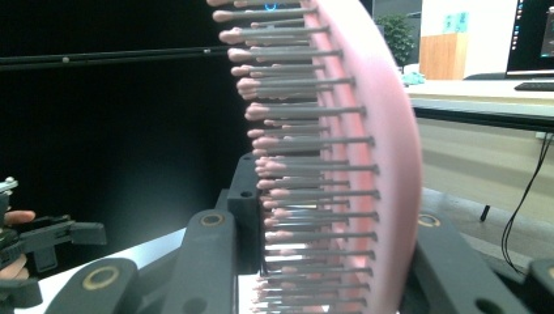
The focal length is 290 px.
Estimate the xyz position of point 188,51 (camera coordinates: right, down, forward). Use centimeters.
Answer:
(-38.7, -46.1, 124.8)

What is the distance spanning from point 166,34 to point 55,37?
1.250 ft

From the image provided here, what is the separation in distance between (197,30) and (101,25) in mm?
379

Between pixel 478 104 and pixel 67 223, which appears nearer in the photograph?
pixel 67 223

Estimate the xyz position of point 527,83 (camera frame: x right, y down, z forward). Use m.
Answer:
(1.133, -0.331, 1.275)

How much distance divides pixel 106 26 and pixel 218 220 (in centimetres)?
124.9

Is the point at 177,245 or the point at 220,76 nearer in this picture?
the point at 177,245

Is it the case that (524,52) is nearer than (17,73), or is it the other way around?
(17,73)

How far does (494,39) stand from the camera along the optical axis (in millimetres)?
3414

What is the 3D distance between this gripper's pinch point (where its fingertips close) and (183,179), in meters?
1.337

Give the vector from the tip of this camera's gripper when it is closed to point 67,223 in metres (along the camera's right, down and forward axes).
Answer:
(-0.256, 0.072, 0.220)

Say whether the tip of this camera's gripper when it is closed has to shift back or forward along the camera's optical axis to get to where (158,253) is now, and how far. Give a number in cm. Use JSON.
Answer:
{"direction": "forward", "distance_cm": 36.4}

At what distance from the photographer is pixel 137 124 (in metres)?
1.183

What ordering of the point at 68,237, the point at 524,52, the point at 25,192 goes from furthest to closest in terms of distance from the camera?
the point at 524,52, the point at 25,192, the point at 68,237

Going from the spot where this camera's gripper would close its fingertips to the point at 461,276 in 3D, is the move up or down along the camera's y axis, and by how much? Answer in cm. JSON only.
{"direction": "down", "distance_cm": 1.7}

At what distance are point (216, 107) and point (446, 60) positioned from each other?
3.690m

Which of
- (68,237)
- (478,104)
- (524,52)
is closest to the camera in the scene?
(68,237)

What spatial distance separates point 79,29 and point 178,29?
1.186 feet

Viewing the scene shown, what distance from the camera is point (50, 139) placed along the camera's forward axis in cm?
100.5

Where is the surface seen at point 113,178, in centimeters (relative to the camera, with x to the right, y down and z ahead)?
(-67.4, 9.2, 116.3)

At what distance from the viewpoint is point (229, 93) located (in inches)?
56.15

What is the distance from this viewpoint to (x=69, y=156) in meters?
1.052

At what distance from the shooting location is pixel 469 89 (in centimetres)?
134.8

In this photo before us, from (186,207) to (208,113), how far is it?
18.73 inches

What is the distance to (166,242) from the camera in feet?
1.646

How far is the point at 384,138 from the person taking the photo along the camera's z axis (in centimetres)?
5.5

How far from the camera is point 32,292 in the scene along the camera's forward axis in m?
0.237
